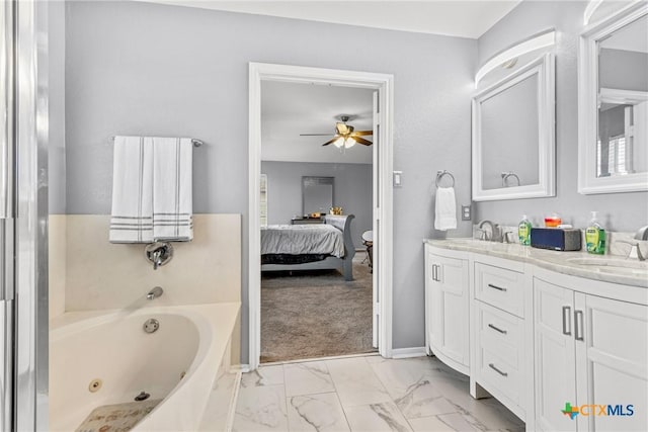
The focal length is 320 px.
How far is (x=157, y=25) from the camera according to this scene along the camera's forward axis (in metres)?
2.00

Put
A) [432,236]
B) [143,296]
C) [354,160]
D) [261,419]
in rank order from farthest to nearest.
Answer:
[354,160] > [432,236] > [143,296] > [261,419]

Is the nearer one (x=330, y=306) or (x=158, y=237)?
(x=158, y=237)

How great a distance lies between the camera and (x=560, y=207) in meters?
1.80

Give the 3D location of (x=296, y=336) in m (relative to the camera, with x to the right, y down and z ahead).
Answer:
(-0.23, 0.98, 2.62)

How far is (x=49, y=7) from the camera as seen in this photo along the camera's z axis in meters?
0.44

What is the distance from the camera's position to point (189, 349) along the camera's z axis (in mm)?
1629

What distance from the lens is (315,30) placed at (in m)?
2.20

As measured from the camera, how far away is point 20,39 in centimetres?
35

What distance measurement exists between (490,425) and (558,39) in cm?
208

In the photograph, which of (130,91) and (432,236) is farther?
(432,236)

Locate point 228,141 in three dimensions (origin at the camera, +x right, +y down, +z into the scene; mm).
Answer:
(-617, -483, 2078)

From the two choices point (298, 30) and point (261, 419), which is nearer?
point (261, 419)

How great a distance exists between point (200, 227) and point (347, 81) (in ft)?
4.57

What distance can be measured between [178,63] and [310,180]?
604cm

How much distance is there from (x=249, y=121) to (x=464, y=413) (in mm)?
2066

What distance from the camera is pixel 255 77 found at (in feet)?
6.88

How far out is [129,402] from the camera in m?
1.55

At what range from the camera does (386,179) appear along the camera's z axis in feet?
7.48

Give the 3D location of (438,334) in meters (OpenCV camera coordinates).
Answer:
(0.75, 0.77, 2.10)

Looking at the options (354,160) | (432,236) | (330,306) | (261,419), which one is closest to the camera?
(261,419)

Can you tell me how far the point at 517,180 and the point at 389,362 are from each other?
1482mm

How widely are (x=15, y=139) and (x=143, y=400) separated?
165 cm
